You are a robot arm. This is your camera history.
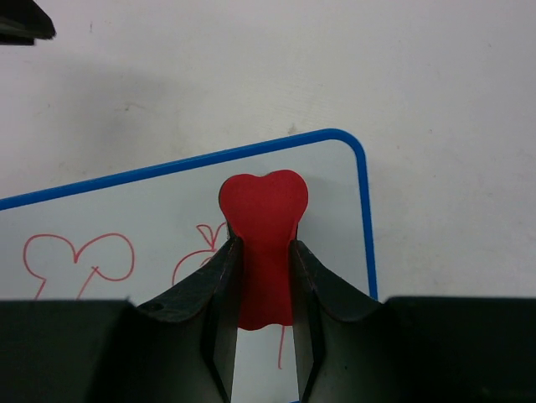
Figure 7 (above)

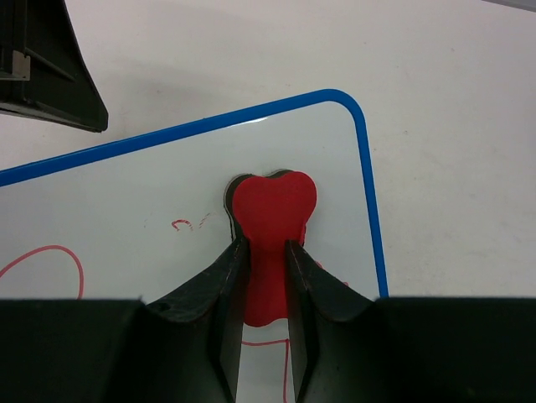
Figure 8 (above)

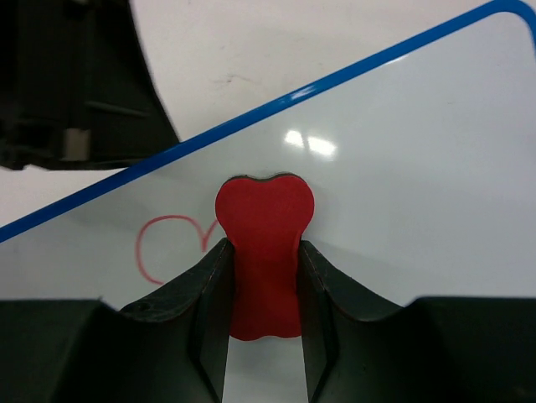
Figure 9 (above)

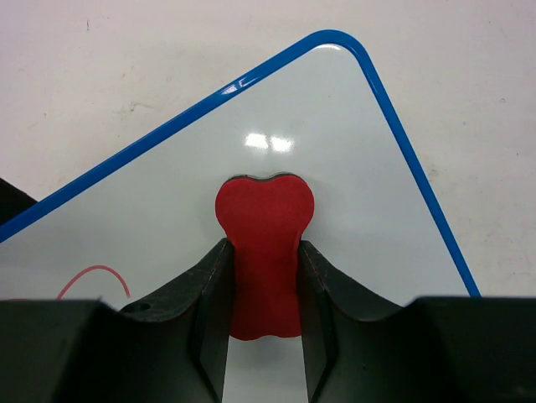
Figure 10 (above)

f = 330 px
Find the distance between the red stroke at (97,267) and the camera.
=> 13.6 cm.
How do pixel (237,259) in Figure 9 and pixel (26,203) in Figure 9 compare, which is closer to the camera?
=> Pixel (237,259) in Figure 9.
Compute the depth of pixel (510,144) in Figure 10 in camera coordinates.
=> 25.8 cm.
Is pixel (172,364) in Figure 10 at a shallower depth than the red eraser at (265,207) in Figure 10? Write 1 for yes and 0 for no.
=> 1
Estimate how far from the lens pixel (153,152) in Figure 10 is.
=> 13.6 cm.
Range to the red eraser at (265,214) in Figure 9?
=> 12.8 cm.
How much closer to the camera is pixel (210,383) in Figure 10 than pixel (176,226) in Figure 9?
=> 7.0 cm.
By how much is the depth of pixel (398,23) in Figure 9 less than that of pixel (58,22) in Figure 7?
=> 9.2 cm.
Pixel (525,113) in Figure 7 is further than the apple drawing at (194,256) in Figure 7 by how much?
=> 13.2 cm.
